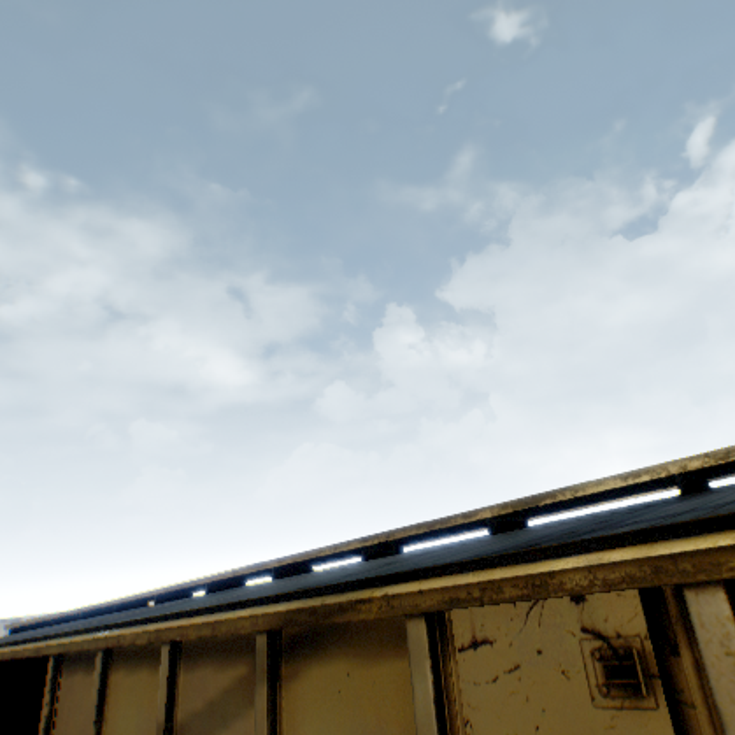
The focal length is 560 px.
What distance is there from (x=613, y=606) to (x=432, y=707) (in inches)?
25.6

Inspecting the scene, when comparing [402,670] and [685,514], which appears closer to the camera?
[685,514]

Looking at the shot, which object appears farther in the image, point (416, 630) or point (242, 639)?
point (242, 639)

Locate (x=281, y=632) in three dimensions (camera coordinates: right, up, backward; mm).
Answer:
(-318, -1042, -2315)

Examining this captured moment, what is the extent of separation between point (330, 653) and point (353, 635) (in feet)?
0.46

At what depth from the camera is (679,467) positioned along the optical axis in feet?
8.07

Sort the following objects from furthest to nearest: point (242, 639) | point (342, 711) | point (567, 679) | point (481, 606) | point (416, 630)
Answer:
1. point (242, 639)
2. point (342, 711)
3. point (416, 630)
4. point (481, 606)
5. point (567, 679)

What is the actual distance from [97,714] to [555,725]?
2.97 meters

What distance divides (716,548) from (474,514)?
223 centimetres

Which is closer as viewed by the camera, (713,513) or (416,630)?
(713,513)

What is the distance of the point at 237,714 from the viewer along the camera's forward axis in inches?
95.5

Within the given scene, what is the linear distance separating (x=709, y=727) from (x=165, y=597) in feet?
20.6

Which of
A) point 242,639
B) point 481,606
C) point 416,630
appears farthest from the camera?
point 242,639

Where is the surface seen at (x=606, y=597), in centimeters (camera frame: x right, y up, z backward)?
(57, -54, -131)

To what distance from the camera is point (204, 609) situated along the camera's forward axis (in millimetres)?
2771

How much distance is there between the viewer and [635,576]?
48.6 inches

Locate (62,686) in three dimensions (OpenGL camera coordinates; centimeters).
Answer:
(-195, -207, -398)

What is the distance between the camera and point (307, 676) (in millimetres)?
2141

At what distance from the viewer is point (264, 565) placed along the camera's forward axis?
485 cm

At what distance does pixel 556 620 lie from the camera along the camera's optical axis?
1395 mm

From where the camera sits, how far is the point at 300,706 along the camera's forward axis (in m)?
2.14

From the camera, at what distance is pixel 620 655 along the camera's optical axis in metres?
1.26

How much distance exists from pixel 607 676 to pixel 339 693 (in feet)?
3.42
